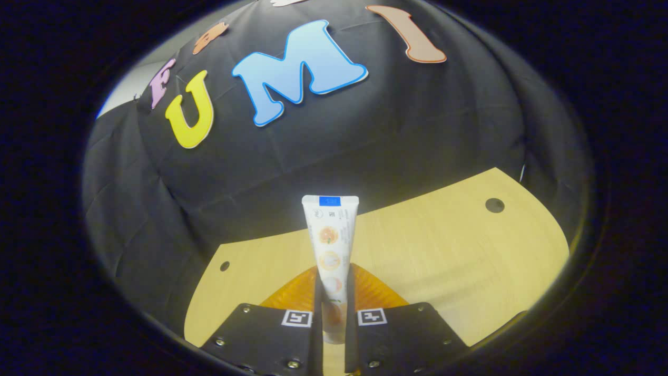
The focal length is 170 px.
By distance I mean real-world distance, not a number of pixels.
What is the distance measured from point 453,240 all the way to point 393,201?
23.3cm

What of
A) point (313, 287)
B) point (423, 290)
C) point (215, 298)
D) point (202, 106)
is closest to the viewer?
point (313, 287)

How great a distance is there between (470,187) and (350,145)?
0.369m

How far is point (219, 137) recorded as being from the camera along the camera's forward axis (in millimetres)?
454

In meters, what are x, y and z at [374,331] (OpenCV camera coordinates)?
(0.018, 0.068, 0.047)

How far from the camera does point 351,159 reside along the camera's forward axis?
44.3 centimetres

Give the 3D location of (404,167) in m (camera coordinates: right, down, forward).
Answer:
(0.191, -0.067, 0.441)

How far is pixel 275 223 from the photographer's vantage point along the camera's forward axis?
0.587 meters

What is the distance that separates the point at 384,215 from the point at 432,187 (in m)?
0.185

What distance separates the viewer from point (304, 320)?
0.184ft

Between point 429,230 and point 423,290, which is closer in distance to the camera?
point 423,290

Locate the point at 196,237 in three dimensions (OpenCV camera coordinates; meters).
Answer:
(-0.668, 0.248, 0.612)

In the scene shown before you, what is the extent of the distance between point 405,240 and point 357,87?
0.410m

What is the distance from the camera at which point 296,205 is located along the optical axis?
535mm

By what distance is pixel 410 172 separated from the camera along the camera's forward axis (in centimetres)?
44.5

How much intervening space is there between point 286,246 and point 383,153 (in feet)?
1.242

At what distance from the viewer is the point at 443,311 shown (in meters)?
0.160

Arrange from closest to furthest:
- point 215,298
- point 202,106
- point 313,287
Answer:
1. point 313,287
2. point 215,298
3. point 202,106

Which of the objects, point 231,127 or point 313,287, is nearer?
point 313,287

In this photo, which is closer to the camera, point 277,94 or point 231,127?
point 277,94

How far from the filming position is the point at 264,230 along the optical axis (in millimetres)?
619

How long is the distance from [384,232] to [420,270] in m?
0.141

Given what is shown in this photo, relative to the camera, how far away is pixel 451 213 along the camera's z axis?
1.129ft
